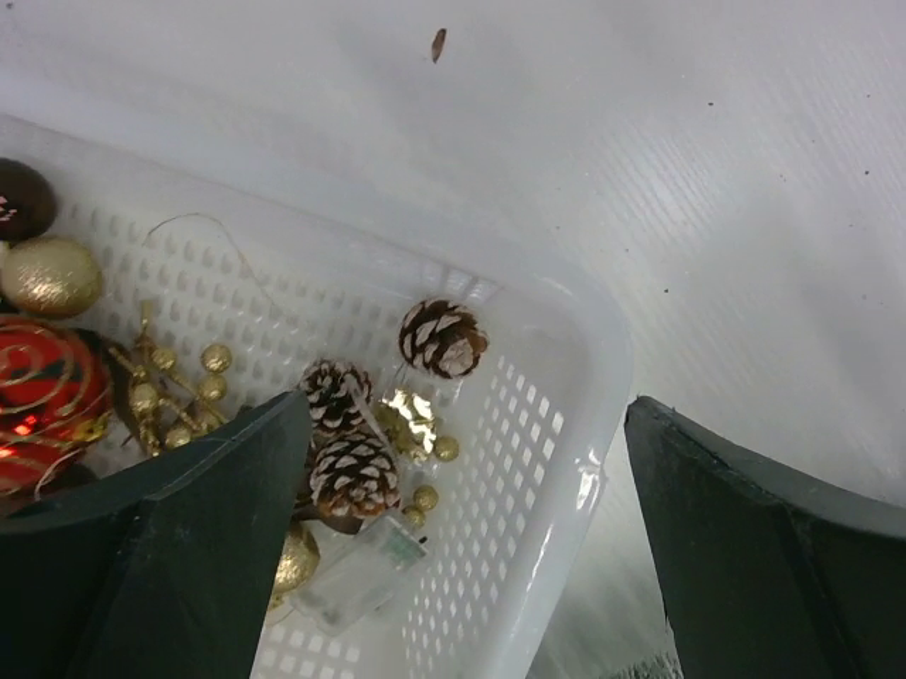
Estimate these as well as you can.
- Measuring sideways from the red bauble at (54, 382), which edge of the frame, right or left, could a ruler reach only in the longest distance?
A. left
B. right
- B.
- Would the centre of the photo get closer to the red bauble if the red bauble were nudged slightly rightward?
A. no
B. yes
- B.
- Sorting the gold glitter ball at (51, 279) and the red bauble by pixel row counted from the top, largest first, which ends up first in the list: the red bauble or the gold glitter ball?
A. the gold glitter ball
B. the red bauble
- B.
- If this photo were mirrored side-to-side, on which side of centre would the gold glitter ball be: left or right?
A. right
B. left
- A.
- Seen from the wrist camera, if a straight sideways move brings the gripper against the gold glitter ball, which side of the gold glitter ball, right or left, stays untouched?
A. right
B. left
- B.
